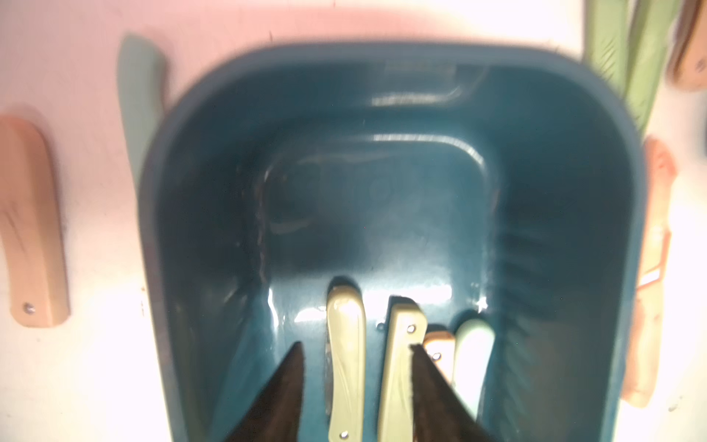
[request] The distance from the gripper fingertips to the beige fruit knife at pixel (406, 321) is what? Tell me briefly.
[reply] About 56 millimeters straight-line.
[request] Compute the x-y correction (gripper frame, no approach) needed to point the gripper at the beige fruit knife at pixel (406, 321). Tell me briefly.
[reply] You'd move 30 millimeters right and 26 millimeters down.
